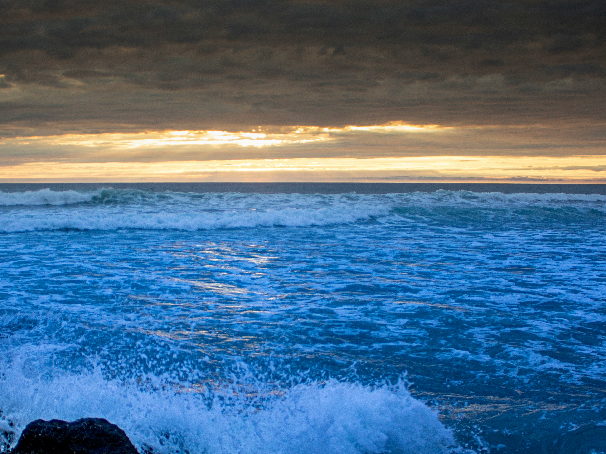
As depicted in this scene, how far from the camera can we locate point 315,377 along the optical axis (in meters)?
6.23

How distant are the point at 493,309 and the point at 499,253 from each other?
6578 millimetres

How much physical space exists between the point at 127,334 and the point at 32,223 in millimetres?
15832

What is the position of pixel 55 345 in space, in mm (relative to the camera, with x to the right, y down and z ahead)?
(-3227, 1550, 6888)

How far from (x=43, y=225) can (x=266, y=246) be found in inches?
386

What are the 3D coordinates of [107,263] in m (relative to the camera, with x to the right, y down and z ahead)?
(-4.78, 0.88, 13.06)

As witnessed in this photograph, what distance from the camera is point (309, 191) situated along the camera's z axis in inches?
2429

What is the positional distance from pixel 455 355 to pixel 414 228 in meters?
15.2

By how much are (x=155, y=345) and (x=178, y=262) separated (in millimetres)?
6621

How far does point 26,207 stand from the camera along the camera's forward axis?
95.7 feet

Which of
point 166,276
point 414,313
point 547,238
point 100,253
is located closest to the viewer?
point 414,313

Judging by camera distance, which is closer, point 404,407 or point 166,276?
point 404,407

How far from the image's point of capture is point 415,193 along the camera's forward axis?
38635 mm

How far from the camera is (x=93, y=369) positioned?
615 cm

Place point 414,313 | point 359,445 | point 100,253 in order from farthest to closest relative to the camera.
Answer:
point 100,253 > point 414,313 > point 359,445

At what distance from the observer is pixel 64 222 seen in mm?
21210

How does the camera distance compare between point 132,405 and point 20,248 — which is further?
point 20,248

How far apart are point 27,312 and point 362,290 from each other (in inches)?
229

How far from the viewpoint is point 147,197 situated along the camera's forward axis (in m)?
33.4

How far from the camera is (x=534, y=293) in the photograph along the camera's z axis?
34.5ft

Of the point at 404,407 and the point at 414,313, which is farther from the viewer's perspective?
the point at 414,313

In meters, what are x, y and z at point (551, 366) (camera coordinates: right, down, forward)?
(2.90, 1.66, 6.76)

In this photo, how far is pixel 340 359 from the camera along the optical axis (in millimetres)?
6784
